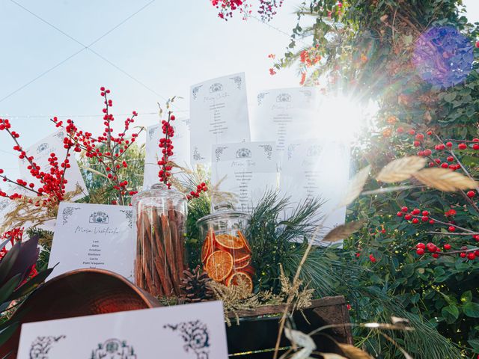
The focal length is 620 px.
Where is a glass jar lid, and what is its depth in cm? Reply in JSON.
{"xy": [223, 215], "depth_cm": 116.0}
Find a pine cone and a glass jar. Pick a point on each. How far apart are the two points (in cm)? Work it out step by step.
Pine cone: pixel (195, 286), depth ≈ 101.1 cm
Glass jar: pixel (160, 240), depth ≈ 109.2 cm
Difference in the image plane ≈ 9.6 cm
Depth difference = 109.2 − 101.1 = 8.1 cm
Straight-line distance = √(difference in the image plane² + depth difference²) = √(9.6² + 8.1²) = 12.6 cm
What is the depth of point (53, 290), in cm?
95.9
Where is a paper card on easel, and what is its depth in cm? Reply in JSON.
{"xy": [93, 238], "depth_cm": 120.9}
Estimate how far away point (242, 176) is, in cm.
133.7
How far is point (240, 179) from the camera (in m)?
1.336
